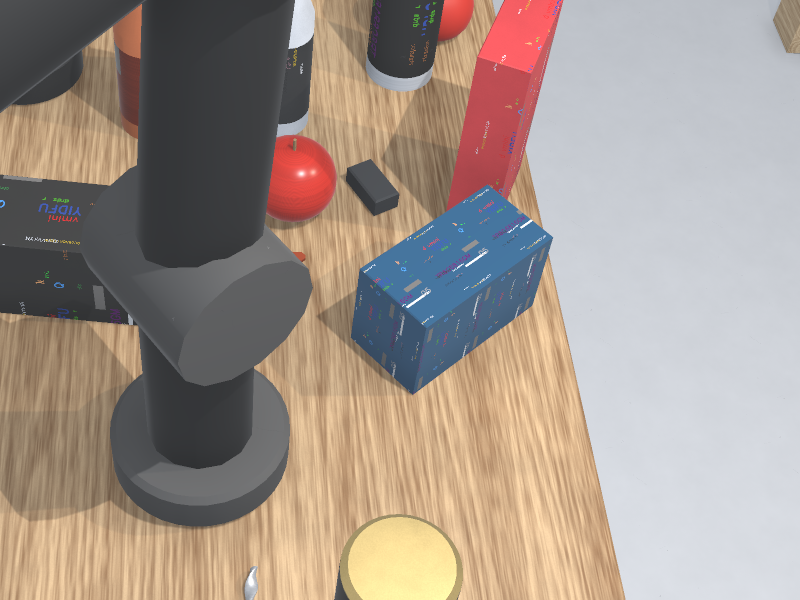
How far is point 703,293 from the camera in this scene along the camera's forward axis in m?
2.199

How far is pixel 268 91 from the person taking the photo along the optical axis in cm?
57.7

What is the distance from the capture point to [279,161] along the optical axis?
934 mm

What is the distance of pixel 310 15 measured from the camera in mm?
955

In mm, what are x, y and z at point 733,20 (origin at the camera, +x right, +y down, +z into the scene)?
(701, -588, 2679)

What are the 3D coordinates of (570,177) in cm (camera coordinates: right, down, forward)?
(31.3, -22.5, 233.9)

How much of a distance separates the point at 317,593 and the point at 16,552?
0.615 feet

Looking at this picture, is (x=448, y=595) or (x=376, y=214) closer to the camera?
(x=448, y=595)

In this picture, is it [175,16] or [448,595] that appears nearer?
[175,16]

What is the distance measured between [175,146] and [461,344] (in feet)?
1.166

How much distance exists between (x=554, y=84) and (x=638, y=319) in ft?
1.902

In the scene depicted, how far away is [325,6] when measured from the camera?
3.740ft

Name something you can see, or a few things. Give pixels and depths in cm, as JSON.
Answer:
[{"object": "box", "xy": [448, 287], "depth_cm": 85.1}]

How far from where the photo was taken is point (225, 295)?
64.1cm

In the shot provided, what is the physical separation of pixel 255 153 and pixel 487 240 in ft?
1.010

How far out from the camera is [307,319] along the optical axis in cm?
92.1

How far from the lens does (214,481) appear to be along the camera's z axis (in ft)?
2.598

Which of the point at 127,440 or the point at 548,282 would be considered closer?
the point at 127,440
